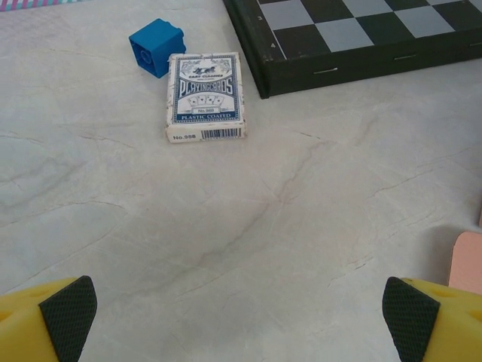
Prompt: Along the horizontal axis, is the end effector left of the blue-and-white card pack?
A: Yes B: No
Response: B: No

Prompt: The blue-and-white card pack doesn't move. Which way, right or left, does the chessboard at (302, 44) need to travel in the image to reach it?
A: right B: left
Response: B: left

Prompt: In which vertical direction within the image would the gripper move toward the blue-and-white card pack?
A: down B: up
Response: B: up

